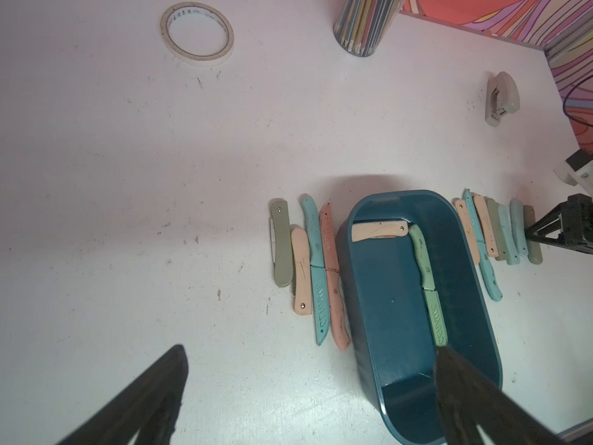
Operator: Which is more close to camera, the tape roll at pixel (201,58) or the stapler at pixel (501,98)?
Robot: the tape roll
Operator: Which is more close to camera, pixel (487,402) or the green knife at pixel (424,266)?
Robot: pixel (487,402)
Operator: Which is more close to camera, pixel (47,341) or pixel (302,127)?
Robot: pixel (47,341)
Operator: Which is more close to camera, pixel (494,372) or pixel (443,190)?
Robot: pixel (494,372)
